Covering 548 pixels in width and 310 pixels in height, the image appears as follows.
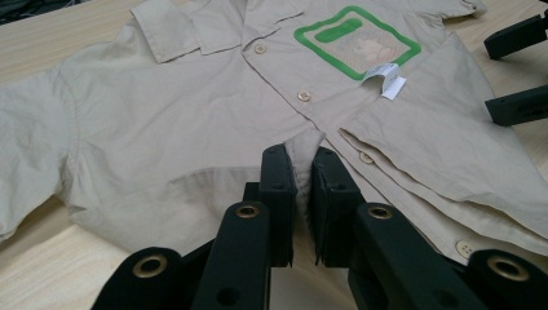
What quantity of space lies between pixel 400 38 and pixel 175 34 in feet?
0.752

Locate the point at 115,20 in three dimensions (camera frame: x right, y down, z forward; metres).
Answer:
(-0.185, -0.158, 0.324)

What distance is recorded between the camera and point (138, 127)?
0.731 feet

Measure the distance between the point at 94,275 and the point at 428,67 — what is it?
30.1 centimetres

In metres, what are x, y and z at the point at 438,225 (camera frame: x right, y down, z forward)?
(0.101, 0.043, 0.172)

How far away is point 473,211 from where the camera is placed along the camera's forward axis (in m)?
0.172

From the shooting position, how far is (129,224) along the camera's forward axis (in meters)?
0.172

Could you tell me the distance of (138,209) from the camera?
0.578 ft

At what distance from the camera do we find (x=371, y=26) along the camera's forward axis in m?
0.301

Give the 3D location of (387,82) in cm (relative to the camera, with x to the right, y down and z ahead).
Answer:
(9.5, -6.2, 23.5)

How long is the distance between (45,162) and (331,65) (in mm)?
248

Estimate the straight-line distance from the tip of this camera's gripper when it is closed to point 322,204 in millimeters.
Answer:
30

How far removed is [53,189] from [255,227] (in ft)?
0.602

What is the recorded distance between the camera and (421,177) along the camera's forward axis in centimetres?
18.9

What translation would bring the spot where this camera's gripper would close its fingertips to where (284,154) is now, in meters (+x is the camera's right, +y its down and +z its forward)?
(-0.005, -0.008, 0.002)

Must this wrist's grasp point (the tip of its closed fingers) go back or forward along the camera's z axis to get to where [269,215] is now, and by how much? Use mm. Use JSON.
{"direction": "back", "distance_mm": 40}

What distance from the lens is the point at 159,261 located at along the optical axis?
61mm

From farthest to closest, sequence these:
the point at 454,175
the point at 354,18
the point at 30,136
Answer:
the point at 354,18
the point at 30,136
the point at 454,175

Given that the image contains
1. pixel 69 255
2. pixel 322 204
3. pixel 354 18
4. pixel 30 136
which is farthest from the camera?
pixel 354 18

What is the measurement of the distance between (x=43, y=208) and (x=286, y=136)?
0.174 meters

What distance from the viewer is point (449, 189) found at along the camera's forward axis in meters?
0.183

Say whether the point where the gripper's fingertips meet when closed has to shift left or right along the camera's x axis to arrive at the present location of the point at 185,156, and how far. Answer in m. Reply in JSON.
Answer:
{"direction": "left", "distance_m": 0.075}

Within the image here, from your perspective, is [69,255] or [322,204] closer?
[322,204]

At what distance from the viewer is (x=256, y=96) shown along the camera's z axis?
243 mm

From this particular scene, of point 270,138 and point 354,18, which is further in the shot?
point 354,18

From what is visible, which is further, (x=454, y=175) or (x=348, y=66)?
(x=348, y=66)

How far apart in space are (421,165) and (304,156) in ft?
0.391
